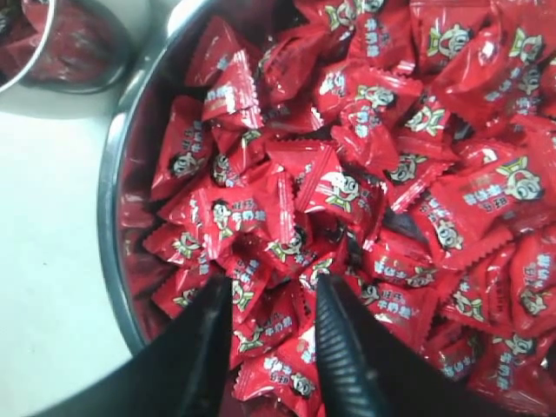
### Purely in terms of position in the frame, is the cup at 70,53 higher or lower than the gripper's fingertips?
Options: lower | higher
higher

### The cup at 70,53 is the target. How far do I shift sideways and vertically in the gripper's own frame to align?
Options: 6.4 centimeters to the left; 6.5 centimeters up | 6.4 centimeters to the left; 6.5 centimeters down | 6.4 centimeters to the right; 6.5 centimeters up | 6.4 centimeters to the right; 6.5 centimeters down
6.4 centimeters to the left; 6.5 centimeters up

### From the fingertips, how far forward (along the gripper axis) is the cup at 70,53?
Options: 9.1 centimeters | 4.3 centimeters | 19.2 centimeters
4.3 centimeters

